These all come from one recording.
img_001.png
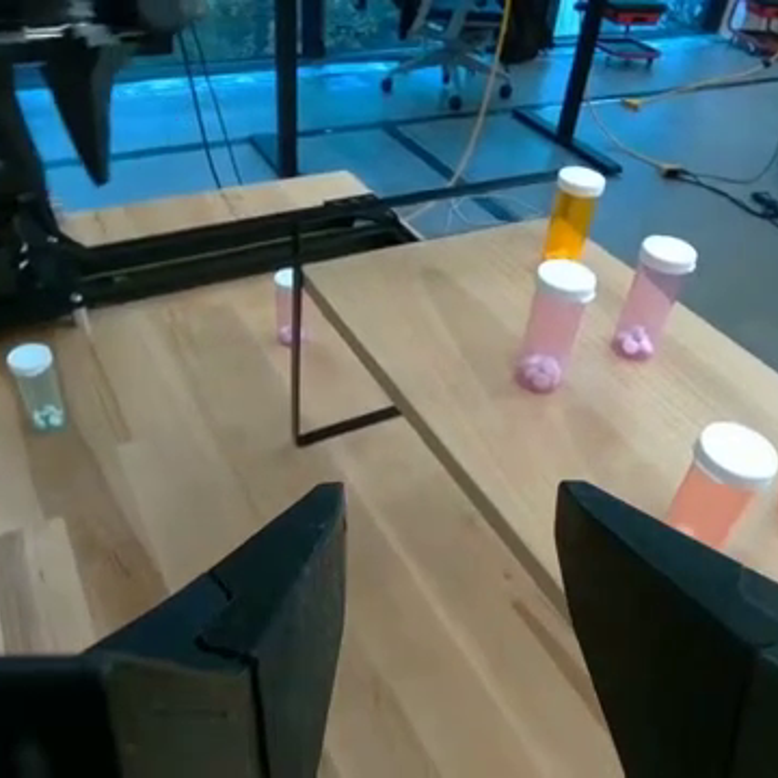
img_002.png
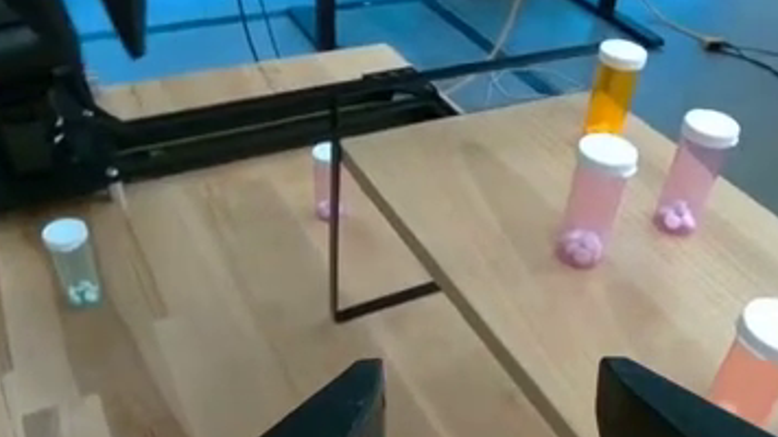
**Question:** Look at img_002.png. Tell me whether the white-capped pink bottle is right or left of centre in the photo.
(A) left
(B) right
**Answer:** B

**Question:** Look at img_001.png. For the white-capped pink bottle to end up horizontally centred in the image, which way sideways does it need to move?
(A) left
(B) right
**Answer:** A

